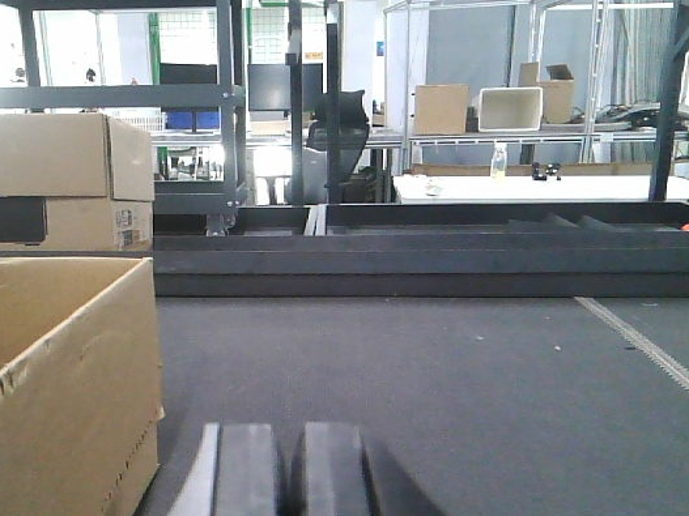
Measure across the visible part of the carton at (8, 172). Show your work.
Actual span ~ 22.9 cm
Edge pixels: (8, 115), (8, 248)
Apparent span = 248 - 115 = 133 px
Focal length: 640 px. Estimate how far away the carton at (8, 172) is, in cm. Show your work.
Depth = focal length * actual span / apparent span = 640 * 22.9 / 133 = 110.2 cm
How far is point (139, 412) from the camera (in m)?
0.518
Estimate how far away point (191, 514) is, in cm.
8.4
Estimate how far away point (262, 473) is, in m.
0.090
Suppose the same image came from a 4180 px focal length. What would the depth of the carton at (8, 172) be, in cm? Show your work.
Depth = focal length * actual span / apparent span = 4180 * 22.9 / 133 = 719.7 cm
